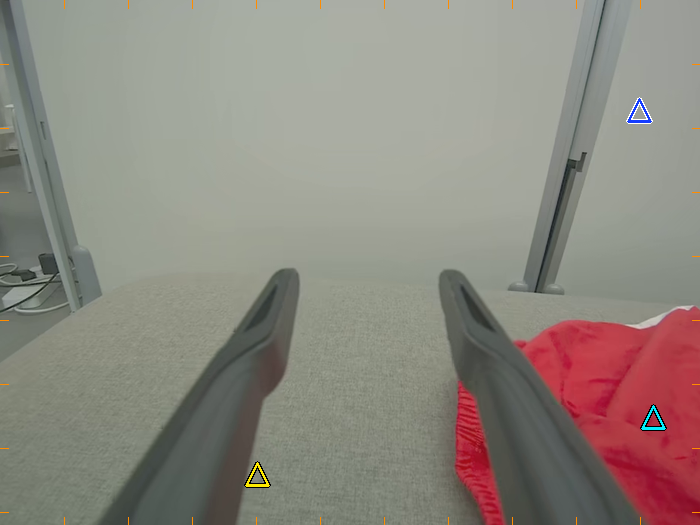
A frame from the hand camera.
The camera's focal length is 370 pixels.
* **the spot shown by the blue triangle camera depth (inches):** 22.6
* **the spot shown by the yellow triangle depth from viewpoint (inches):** 9.0
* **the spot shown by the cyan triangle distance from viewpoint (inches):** 9.0
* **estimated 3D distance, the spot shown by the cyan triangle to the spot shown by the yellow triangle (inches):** 10.2
